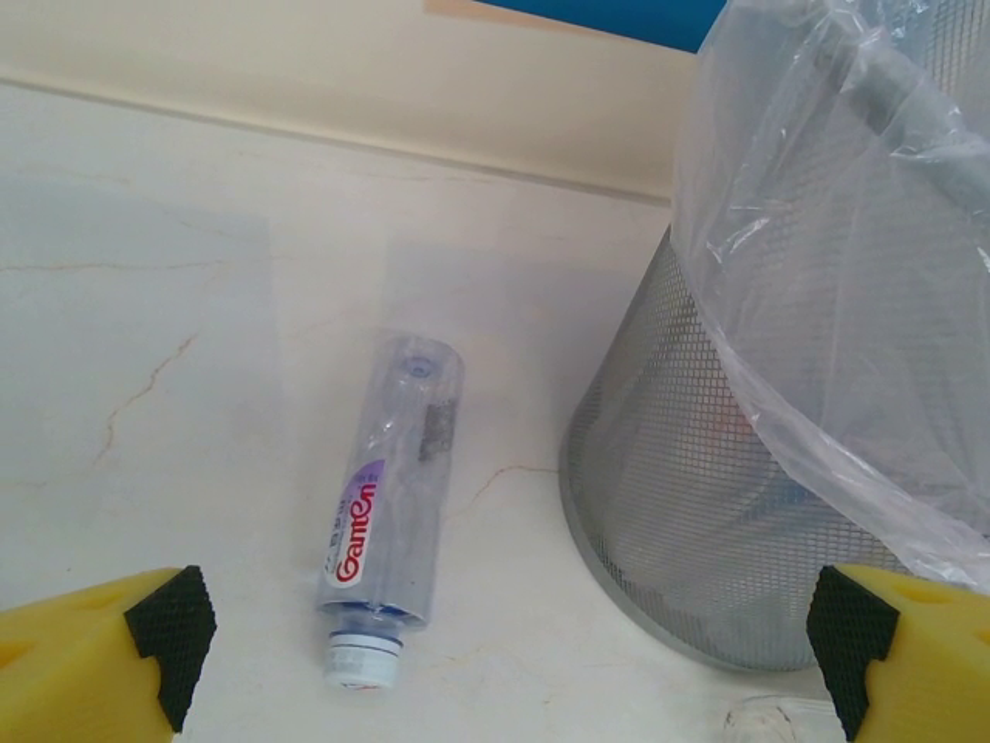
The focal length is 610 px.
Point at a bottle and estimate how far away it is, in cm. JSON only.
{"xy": [376, 581], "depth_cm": 27.1}
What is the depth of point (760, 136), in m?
0.162
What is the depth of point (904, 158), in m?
0.128
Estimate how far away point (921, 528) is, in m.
0.162
